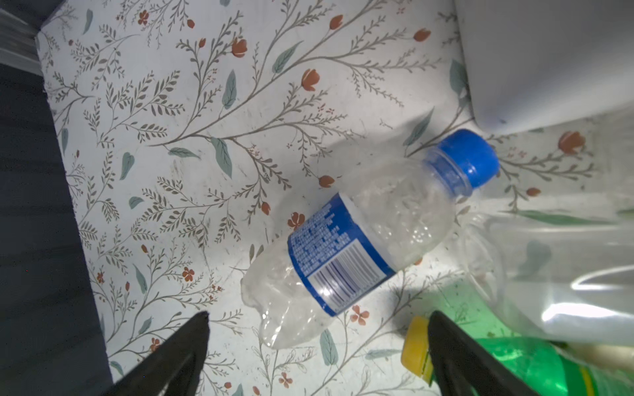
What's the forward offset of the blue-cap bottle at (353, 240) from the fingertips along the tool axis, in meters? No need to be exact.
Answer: 0.03 meters or so.
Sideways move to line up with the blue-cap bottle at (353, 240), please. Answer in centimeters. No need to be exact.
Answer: Just about 2 centimeters right.
